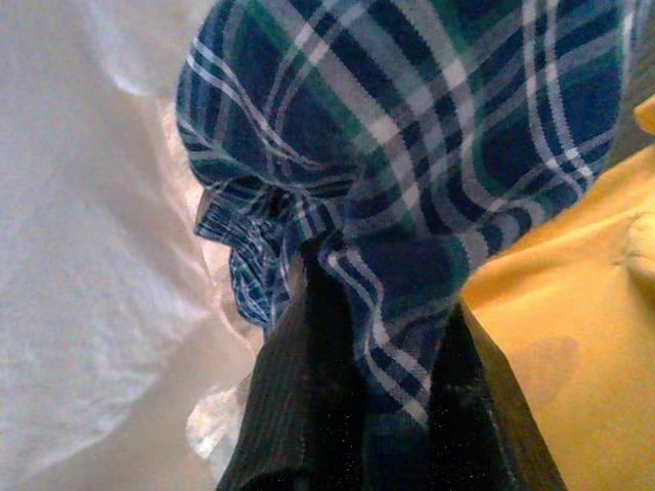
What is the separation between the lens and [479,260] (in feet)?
0.202

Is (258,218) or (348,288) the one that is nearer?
(348,288)

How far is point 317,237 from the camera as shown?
81mm

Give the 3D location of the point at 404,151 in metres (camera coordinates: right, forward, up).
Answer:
(0.011, 0.061, 0.013)

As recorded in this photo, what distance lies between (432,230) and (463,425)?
0.029 m

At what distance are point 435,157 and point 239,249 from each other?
10.5cm

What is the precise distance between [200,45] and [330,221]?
0.132 ft

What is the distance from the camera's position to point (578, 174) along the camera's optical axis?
6.8 cm

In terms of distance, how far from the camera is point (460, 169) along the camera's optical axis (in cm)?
6.4

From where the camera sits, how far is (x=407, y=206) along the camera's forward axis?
0.062 metres

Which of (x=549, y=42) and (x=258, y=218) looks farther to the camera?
(x=258, y=218)

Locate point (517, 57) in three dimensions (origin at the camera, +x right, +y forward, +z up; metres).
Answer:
(0.029, 0.062, 0.027)

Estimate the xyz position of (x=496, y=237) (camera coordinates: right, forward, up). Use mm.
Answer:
(26, 64, 0)

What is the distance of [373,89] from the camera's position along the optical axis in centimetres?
5.8

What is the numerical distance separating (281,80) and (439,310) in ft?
0.138

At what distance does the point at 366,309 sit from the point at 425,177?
0.86 inches

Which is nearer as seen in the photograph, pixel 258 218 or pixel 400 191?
pixel 400 191

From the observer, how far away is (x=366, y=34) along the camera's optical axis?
5.7cm

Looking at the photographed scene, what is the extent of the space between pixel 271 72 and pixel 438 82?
1.00 inches

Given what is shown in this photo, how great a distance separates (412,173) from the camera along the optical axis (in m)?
0.062

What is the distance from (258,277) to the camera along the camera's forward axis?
0.154 meters
